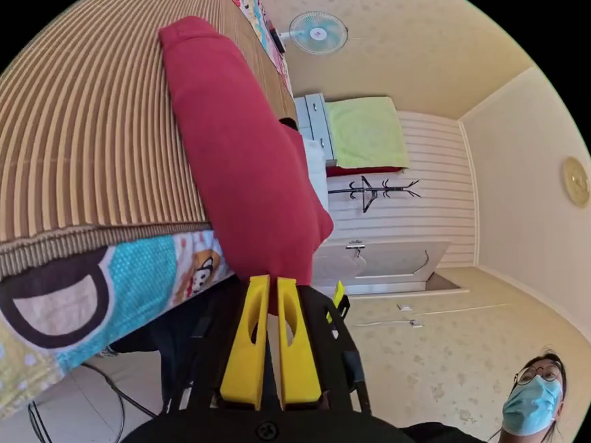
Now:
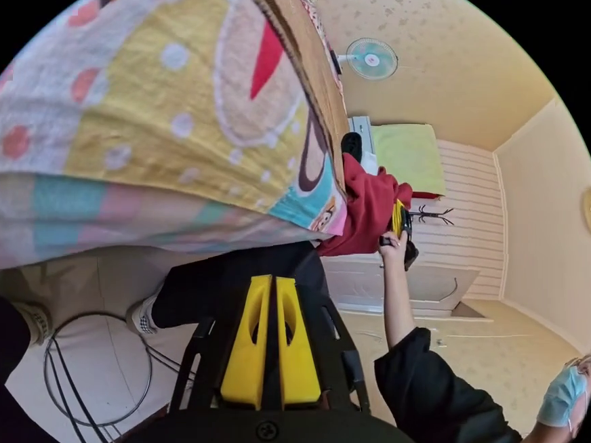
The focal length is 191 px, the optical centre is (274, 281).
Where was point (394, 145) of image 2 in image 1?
[351, 121]
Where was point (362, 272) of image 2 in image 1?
[327, 255]
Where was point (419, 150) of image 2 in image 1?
[378, 124]
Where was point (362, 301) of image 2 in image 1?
[333, 283]
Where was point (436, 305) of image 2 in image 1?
[409, 277]
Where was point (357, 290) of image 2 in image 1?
[326, 272]
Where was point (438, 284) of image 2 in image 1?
[408, 258]
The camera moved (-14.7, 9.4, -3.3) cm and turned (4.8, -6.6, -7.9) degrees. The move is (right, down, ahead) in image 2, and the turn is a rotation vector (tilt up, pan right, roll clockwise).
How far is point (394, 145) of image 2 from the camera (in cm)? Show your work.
Match in image 1: (351, 121)
Lens distortion: too large to triangulate
Estimated depth ≈ 185.2 cm
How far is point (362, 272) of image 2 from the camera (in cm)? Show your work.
Match in image 1: (327, 255)
Lens distortion: small
Corrected for the turn = (327, 255) rotated by (-4.8, 6.6, 7.9) degrees = (353, 280)
Shift in x = 353 − 362 = -9 px, too small to triangulate
Estimated depth ≈ 226.0 cm
